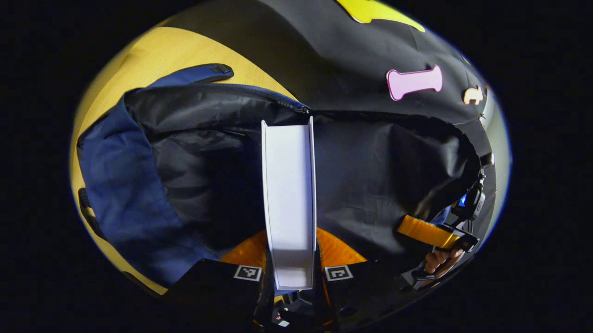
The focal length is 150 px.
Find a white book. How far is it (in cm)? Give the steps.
Pixel: (287, 140)
Edge pixels: (264, 204), (315, 202)
Apparent size = √((315 - 264)² + (204 - 202)²) = 51 px
Physical size ≈ 3.8 cm
Distance = focal length × physical size / apparent size = 150 × 3.8 / 51 = 11.2 cm
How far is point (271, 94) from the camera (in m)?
0.136
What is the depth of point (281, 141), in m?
0.105
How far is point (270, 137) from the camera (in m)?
0.106
